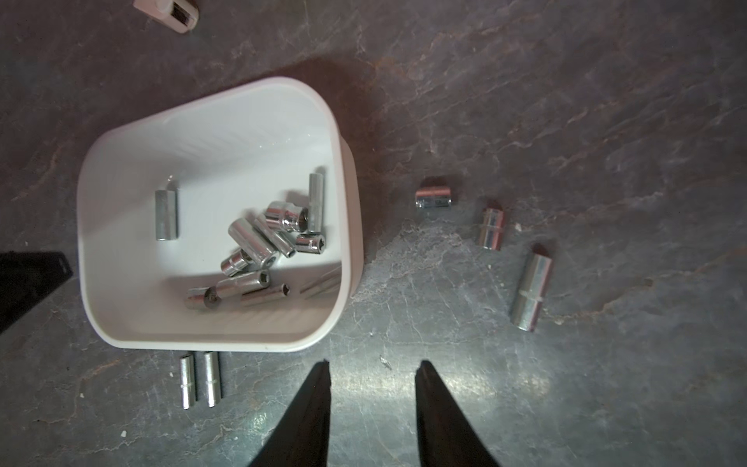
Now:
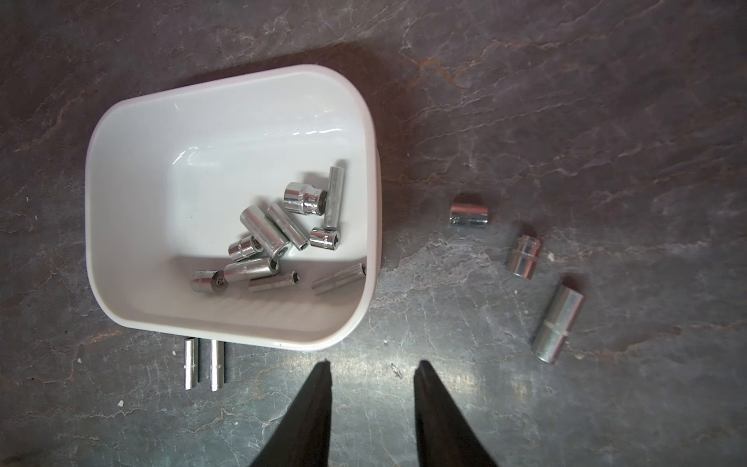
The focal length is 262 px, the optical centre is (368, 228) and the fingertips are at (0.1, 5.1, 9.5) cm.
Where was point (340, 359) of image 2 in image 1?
[330, 358]
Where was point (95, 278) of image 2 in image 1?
[91, 306]
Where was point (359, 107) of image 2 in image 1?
[323, 110]
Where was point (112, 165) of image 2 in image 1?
[102, 194]
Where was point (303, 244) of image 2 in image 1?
[290, 252]
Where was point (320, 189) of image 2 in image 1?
[301, 206]
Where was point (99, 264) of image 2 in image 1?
[95, 293]
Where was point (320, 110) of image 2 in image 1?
[292, 121]
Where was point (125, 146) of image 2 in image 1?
[112, 175]
